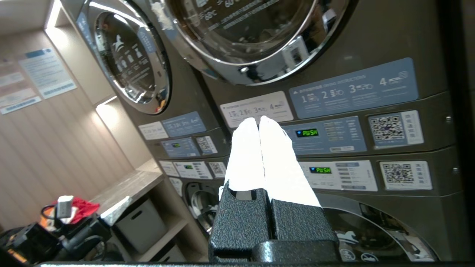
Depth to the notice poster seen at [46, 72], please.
1.57 m
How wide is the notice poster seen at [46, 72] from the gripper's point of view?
0.21 m
